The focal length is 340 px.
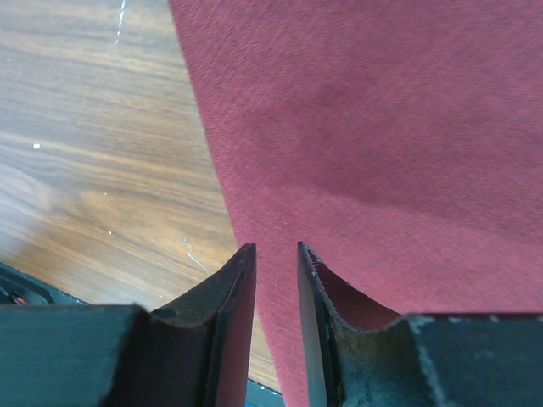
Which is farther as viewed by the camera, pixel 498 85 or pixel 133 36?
pixel 133 36

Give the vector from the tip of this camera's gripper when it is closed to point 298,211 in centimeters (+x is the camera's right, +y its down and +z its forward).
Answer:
(1.3, -1.6, 4.5)

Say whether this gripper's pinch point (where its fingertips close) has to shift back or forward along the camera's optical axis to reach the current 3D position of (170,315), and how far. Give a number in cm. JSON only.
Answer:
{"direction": "back", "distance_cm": 7.9}

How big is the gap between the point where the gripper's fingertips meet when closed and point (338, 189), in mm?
51

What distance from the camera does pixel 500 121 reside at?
129 mm

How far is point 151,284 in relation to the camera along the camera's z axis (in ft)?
1.043

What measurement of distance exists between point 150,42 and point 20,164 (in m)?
0.203

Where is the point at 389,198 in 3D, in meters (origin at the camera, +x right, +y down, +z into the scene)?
(0.055, -0.005, 0.167)

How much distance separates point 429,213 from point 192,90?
0.137 metres

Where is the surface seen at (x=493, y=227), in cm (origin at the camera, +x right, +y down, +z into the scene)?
(10.0, 0.9, 15.4)

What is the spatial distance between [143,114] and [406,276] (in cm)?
18.2

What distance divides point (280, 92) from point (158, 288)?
0.776 ft

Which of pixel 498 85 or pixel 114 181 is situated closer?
pixel 498 85

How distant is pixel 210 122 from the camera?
0.183 metres

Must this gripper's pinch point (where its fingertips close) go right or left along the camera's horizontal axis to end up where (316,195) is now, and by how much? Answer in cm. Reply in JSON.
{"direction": "right", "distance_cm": 2.2}

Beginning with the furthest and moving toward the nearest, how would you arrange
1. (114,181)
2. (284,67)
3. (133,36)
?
(114,181), (133,36), (284,67)

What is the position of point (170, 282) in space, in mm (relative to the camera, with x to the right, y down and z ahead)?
(-97, 67, 302)

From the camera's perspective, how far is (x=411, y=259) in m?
0.183

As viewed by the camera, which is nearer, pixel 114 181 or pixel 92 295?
pixel 114 181

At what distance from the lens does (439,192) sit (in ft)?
0.509

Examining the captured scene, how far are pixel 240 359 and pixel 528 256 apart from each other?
0.142 metres

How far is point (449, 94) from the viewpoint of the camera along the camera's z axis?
0.131 metres

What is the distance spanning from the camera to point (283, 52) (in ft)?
0.480

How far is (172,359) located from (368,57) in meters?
0.131

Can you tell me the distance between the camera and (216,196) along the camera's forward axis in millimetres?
215

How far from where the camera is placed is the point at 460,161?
0.470ft

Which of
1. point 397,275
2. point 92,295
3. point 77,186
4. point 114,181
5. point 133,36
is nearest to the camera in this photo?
point 133,36
